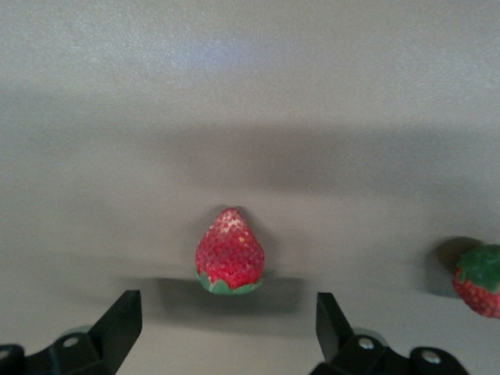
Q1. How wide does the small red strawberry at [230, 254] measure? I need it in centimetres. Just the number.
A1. 3.0

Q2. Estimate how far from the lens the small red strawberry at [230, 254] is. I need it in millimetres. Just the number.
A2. 129

